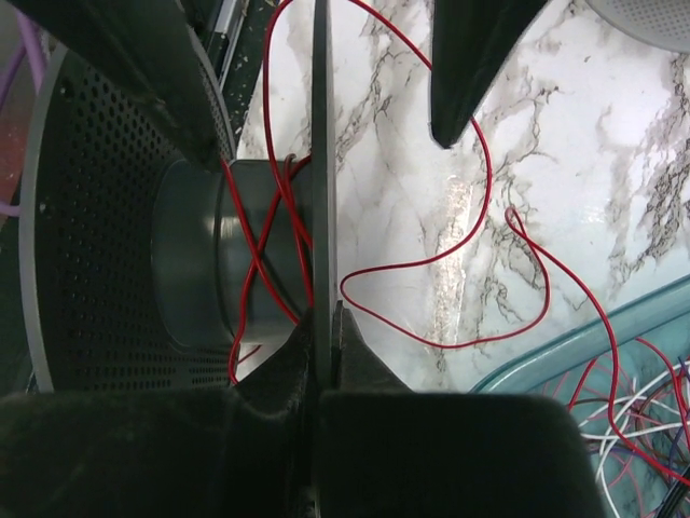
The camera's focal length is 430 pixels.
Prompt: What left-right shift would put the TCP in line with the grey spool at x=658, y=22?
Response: right: 9.2 inches

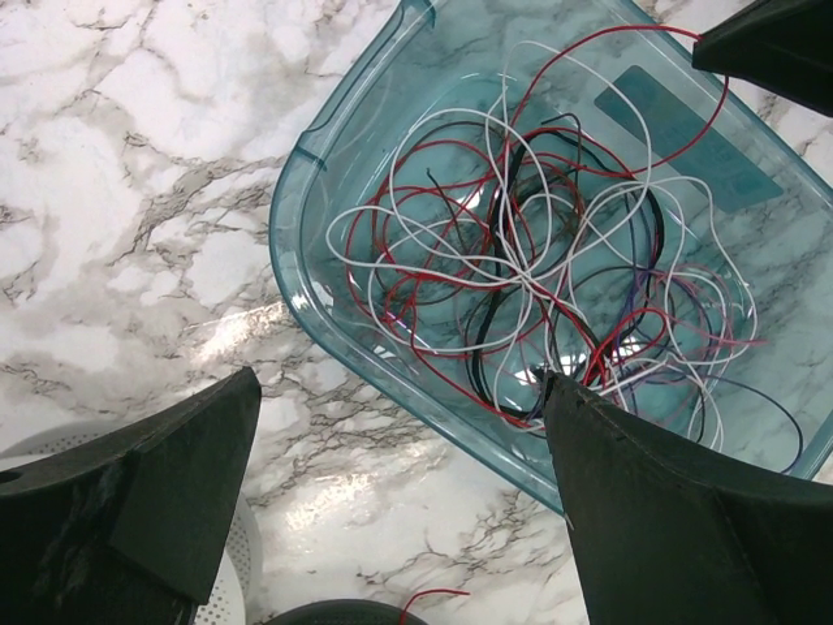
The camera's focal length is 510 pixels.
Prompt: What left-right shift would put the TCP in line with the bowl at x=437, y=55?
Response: right: 0.7 inches

